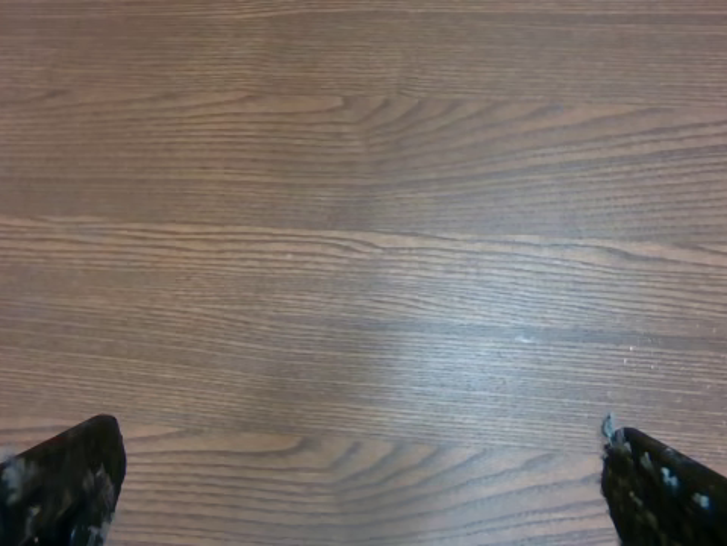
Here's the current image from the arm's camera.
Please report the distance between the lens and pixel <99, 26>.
46.4 cm
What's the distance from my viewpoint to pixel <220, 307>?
39.5 cm
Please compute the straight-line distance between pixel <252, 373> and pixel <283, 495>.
9.2 cm
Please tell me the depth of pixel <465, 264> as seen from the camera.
39.0 cm
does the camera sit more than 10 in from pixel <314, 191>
yes
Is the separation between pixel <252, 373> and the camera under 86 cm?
yes
